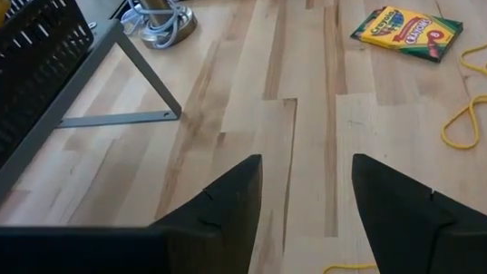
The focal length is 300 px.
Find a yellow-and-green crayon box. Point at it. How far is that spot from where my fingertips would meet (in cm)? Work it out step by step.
Where the fingertips would meet: at (308, 165), depth ≈ 11.0 cm
Yellow-and-green crayon box: at (419, 34), depth ≈ 35.6 cm
Forward = object depth - fingertip depth = 35.6 - 11.0 = 24.6 cm
Right of the fingertips ≈ 15.8 cm
Down from the fingertips ≈ -11.6 cm
Straight-line distance = √(forward² + right² + down²) = √(24.6² + 15.8² + (-11.6)²) = 31.5 cm
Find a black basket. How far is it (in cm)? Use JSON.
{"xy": [40, 44], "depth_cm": 19.5}
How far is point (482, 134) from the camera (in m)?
0.265
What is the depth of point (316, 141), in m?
0.302
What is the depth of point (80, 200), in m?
0.323
